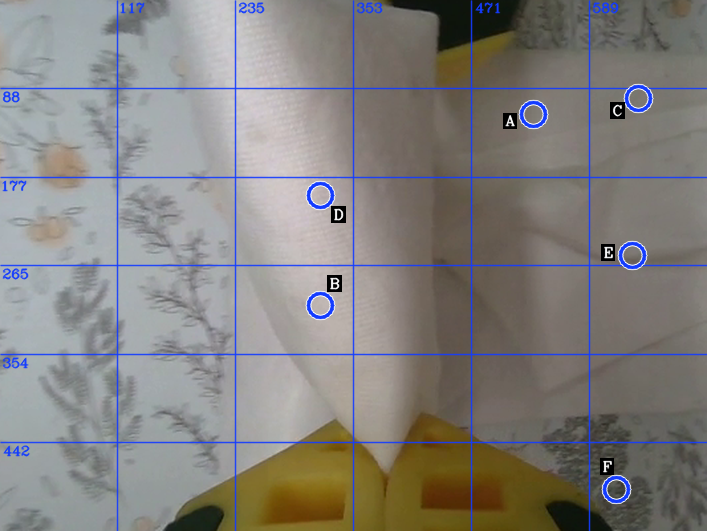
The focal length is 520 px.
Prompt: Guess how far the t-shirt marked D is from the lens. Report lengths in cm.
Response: 7.0

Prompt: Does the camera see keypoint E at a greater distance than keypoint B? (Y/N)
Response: Y.

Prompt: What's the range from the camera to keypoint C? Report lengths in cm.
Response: 27.4

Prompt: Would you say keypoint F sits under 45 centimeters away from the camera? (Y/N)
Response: Y.

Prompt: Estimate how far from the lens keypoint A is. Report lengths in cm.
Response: 26.2

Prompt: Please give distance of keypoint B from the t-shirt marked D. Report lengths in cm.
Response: 1.6

